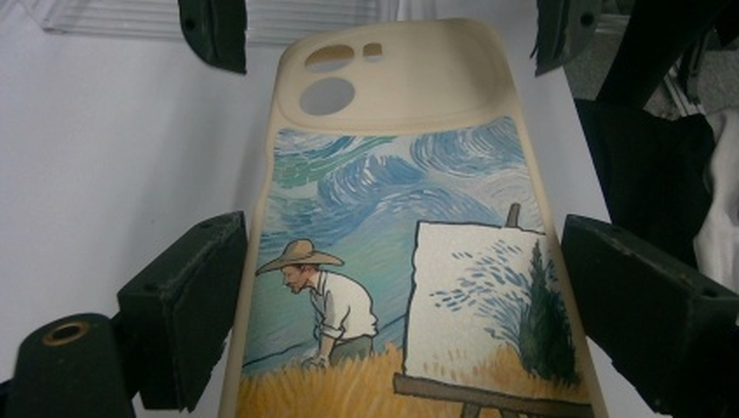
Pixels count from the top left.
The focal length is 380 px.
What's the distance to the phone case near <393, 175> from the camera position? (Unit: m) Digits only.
0.096
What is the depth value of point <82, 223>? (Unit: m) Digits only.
0.206
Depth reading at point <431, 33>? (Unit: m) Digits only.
0.130
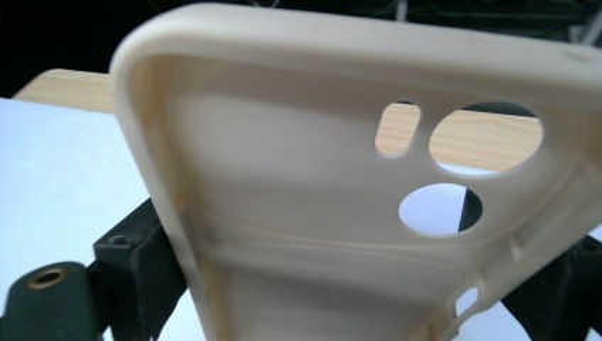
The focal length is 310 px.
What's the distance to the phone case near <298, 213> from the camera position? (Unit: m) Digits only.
0.074
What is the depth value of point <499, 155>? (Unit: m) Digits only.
0.298
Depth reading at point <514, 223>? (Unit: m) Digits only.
0.069
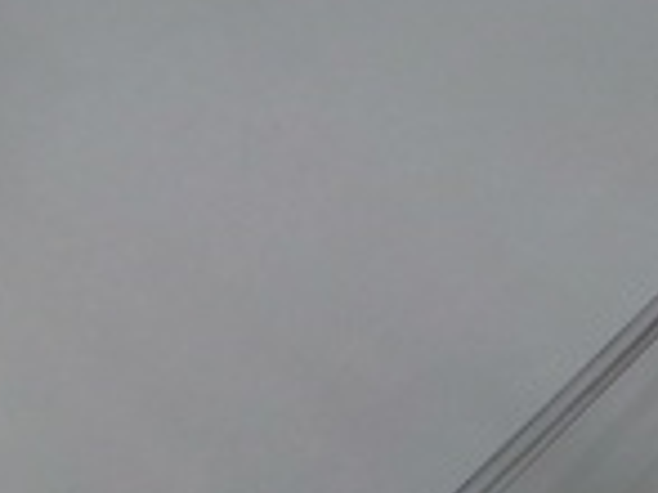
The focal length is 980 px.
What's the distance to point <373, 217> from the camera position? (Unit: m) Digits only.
0.250
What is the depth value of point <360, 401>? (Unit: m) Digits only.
0.211
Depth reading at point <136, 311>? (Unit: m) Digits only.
0.236
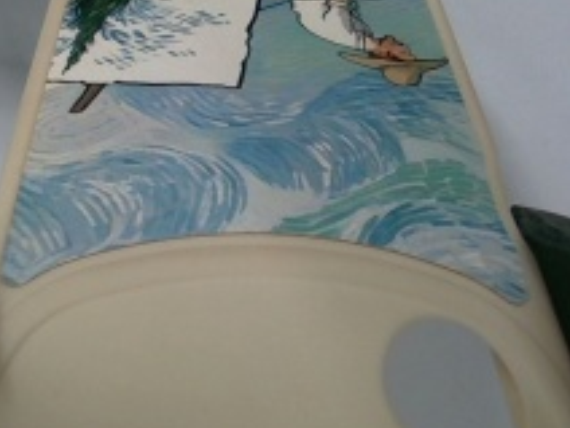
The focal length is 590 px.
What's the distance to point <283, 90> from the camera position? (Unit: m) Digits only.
0.092
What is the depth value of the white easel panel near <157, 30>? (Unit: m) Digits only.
0.096
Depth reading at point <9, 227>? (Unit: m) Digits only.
0.075
